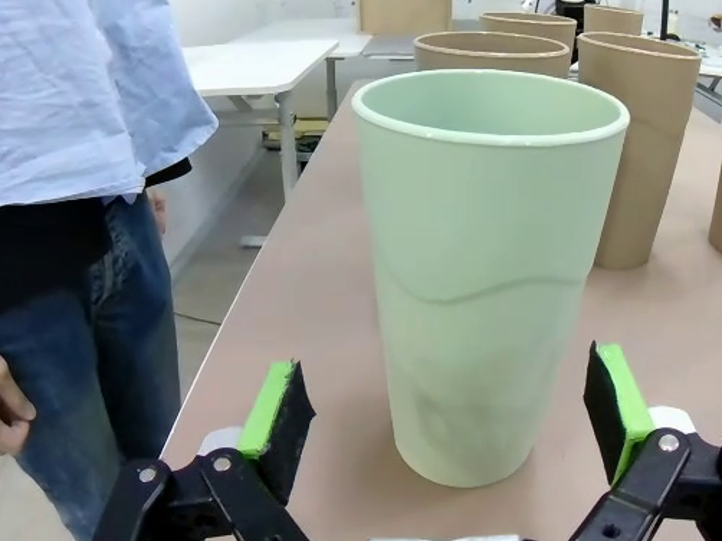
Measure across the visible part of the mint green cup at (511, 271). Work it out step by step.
Physical span ≈ 7.5 cm
Endpoints: (375, 287), (592, 262)
Span in the image = sqrt((592 - 375)^2 + (287 - 262)^2) = 218 px
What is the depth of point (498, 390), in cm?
17.4
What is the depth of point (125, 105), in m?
0.442
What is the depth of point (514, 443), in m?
0.197
